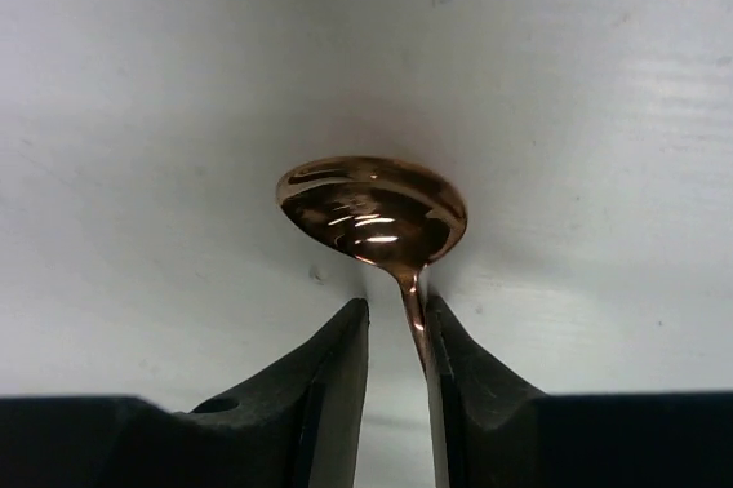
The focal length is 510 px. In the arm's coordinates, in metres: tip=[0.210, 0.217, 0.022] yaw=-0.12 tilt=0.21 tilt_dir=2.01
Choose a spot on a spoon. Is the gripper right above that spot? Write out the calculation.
Spoon: pixel (390, 213)
Where the gripper would land: (397, 301)
Error right in the image ≈ 0.001 m
Error up in the image ≈ 0.035 m
Image right, in the arm's axes = (cos(yaw), sin(yaw)) = (cos(-0.12), sin(-0.12)) = (0.993, -0.120)
Image up, in the arm's axes = (-sin(yaw), cos(yaw)) = (0.120, 0.993)
Move = error right * image right + error up * image up = 0.001 * (0.993, -0.120) + 0.035 * (0.120, 0.993) = (0.005, 0.035) m
Goal = tip + move = (0.210, 0.217) + (0.005, 0.035) = (0.215, 0.252) m
Distance to move = sqrt(0.005^2 + 0.035^2) = 0.035 m
Lined up (within 0.02 m)? 0.035 >= 0.02, so no
